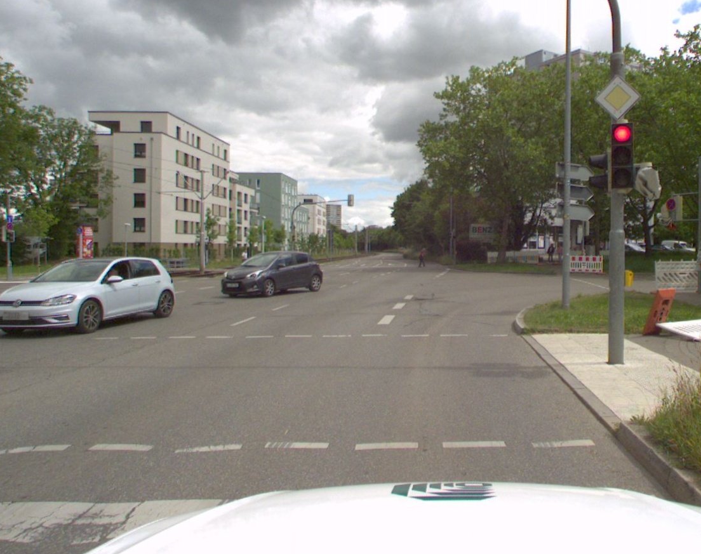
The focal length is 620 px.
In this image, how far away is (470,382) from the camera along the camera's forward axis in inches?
278

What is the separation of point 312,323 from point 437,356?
182 inches

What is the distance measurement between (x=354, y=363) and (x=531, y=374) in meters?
2.42

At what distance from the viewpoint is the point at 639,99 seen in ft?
23.4

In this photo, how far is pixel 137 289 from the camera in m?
14.0

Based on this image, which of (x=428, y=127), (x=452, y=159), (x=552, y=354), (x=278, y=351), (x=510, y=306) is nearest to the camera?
(x=552, y=354)

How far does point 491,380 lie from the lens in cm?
710

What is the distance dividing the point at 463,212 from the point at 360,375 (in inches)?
2051

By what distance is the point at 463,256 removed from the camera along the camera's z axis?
2071 inches

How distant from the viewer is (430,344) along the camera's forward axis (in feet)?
32.3

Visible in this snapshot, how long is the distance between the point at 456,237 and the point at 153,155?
135ft

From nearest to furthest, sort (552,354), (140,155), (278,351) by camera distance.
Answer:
1. (552,354)
2. (278,351)
3. (140,155)

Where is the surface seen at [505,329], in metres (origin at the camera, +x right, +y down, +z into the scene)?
(2.98, 0.98, 11.52)

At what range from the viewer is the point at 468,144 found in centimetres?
4146

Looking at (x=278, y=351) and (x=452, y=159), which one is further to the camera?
(x=452, y=159)

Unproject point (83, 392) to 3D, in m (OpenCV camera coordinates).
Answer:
(-2.88, 1.25, 7.33)

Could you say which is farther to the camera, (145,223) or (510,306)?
(145,223)

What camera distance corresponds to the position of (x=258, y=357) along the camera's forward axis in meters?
9.26

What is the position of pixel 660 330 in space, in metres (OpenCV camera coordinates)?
(5.50, 0.96, 10.29)

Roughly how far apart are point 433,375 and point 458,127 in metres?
40.0

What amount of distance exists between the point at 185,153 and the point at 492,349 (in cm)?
7789

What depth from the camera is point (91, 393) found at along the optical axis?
286 inches

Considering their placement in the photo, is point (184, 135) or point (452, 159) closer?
point (452, 159)
